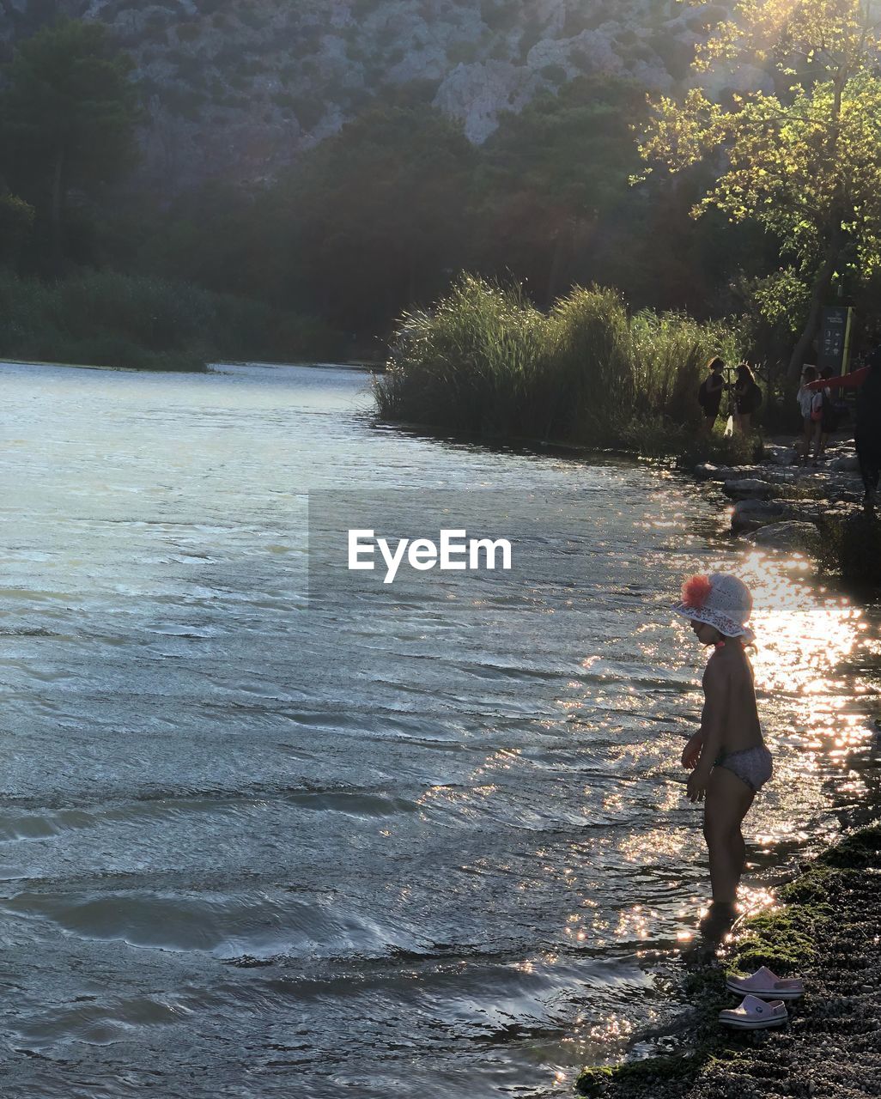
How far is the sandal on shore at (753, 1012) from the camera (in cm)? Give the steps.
Edge pixels: (718, 1015), (788, 1015)
Real size ~ 19.3 cm
Size in the image = 788 - 718 = 70 px
Focal length ~ 1490 px
Distance = focal length * real size / size in the image = 1490 * 19.3 / 70 = 410.8 cm
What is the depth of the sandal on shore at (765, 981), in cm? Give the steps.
Edge pixels: (728, 976), (804, 991)
Real size ~ 22.1 cm
Size in the image = sqrt((804 - 728)**2 + (991 - 976)**2) = 77 px
Distance = focal length * real size / size in the image = 1490 * 22.1 / 77 = 427.6 cm
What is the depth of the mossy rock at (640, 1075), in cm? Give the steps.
Edge pixels: (576, 1082), (697, 1075)
Real size ~ 31.9 cm
Size in the image = sqrt((697 - 576)**2 + (1082 - 1075)**2) = 121 px
Distance = focal length * real size / size in the image = 1490 * 31.9 / 121 = 392.8 cm
